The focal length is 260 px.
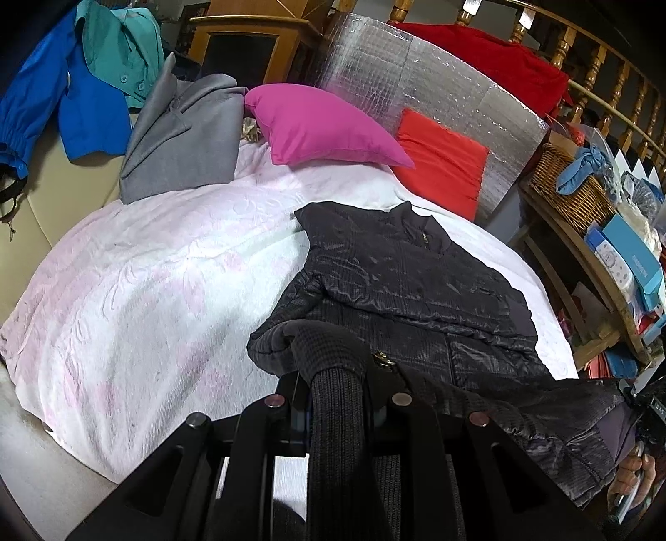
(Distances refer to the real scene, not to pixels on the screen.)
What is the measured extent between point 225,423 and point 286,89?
0.651 meters

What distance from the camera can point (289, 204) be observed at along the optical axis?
48.4 cm

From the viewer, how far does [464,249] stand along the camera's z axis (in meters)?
0.553

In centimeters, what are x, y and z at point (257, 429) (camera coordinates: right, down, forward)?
(-2.2, 4.1, 6.3)

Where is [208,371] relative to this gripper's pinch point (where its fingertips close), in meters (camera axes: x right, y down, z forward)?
(-0.128, 0.053, 0.099)

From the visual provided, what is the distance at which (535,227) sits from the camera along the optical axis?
3.221 ft

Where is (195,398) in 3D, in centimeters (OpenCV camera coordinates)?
(-13.7, 11.2, 20.8)

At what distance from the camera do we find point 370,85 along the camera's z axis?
764 mm

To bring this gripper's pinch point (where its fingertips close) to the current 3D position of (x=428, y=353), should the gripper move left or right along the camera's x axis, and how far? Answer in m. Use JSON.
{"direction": "right", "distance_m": 0.128}

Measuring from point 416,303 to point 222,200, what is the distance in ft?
1.261

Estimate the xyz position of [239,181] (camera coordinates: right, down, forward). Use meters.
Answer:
(-0.208, -0.233, 0.505)

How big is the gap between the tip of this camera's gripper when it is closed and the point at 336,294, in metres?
0.176

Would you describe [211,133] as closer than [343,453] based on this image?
No

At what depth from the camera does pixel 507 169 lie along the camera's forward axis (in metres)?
0.854

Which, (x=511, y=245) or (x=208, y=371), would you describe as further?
(x=511, y=245)

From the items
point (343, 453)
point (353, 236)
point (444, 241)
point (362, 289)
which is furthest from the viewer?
point (444, 241)

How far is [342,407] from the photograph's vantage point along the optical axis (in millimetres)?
74

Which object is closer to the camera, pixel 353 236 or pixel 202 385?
pixel 202 385

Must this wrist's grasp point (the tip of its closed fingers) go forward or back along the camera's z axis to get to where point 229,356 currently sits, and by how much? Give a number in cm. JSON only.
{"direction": "forward", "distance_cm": 11.8}

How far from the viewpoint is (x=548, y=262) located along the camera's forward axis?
87.8 centimetres

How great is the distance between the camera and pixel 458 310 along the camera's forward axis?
1.141ft

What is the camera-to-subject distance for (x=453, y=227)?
68.3 cm

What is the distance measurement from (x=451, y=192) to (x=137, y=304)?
95.8 centimetres

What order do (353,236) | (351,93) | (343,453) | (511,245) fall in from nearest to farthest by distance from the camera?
(343,453) → (353,236) → (351,93) → (511,245)

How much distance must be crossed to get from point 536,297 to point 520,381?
0.459m

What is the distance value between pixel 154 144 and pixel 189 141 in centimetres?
7.8

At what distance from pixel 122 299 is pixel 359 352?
30.9 centimetres
